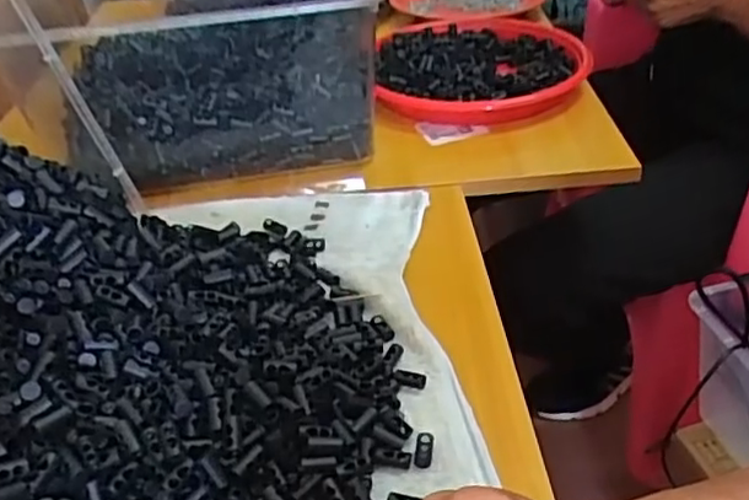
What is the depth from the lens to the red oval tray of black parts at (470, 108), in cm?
80.9
